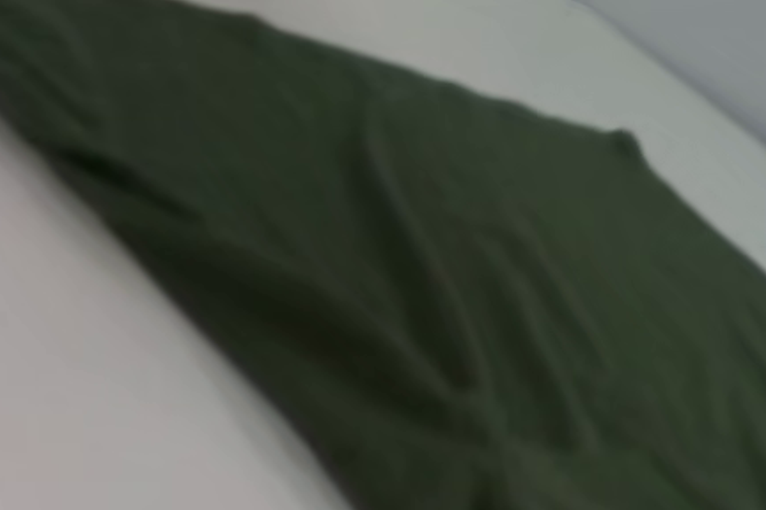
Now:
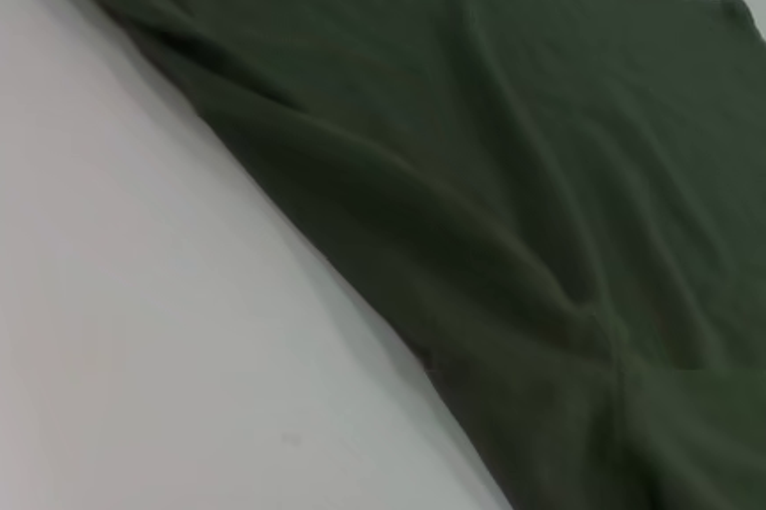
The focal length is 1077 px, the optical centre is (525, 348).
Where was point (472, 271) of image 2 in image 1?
[360, 364]
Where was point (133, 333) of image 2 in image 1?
[33, 419]
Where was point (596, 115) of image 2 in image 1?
[488, 232]
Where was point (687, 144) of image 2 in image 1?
[574, 258]
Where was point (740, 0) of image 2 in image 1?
[629, 133]
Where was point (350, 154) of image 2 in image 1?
[247, 260]
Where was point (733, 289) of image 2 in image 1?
[612, 386]
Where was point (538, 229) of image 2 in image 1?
[427, 330]
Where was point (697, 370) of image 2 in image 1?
[574, 457]
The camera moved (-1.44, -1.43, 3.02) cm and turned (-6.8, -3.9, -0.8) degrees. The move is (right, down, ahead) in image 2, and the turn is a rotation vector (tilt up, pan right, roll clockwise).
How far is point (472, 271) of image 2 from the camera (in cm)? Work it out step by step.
Match in image 1: (360, 364)
Lens distortion: small
Corrected for the turn = (360, 364) rotated by (6.8, 3.9, 0.8) degrees = (434, 234)
Disparity in x = 434 − 472 = -38 px
Pixels from centre = 434 − 525 = -91 px
Depth = (focal length × move right − pixels from centre × move ahead) ÷ disparity = (1077 × (-1.44) − (-91) × 3.02) ÷ (-38) = (-1550.88 − (-274.82)) ÷ (-38) = -1276.06 ÷ (-38) = 33.6 cm
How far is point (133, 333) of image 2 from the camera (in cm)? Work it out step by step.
Match in image 1: (33, 419)
Lens distortion: small
Corrected for the turn = (33, 419) rotated by (6.8, 3.9, 0.8) degrees = (119, 285)
Disparity in y = 285 − 333 = -48 px
Pixels from centre = 285 − 348 = -63 px
Depth = (focal length × move down − pixels from centre × move ahead) ÷ disparity = (1077 × (-1.43) − (-63) × 3.02) ÷ (-48) = (-1540.11 − (-190.26)) ÷ (-48) = -1349.85 ÷ (-48) = 28.1 cm
